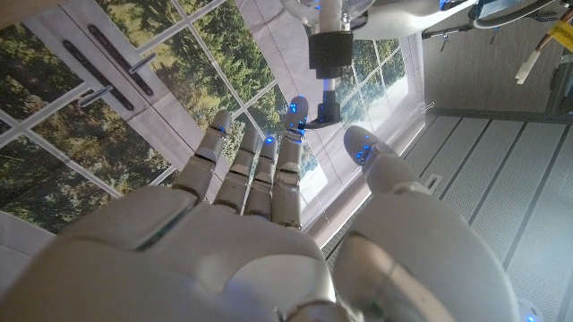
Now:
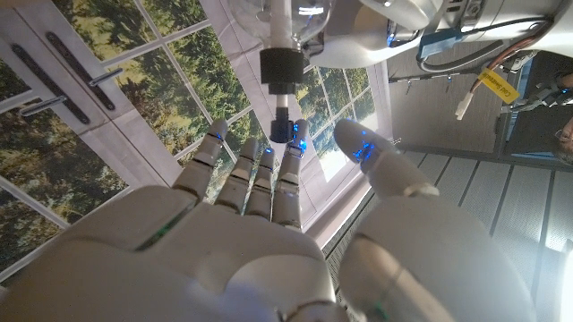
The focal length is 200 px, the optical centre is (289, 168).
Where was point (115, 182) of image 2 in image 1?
[160, 162]
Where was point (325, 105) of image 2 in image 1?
[351, 72]
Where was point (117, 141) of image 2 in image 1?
[158, 125]
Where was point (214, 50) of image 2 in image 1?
[237, 24]
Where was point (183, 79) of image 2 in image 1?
[210, 58]
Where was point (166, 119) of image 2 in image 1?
[197, 100]
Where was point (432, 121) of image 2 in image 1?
[471, 79]
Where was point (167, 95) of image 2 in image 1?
[197, 76]
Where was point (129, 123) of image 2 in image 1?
[166, 107]
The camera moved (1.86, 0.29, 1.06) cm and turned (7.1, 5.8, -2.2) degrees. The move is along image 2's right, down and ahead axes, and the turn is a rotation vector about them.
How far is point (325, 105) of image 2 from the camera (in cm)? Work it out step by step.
Same point in image 1: (351, 72)
Lens distortion: small, but non-square pixels can throw off triangulation
Depth by eye ~ 70.7 cm
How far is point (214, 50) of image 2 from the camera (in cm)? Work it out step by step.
Same point in image 1: (237, 24)
Lens distortion: small, but non-square pixels can throw off triangulation
Depth by eye ~ 46.5 cm
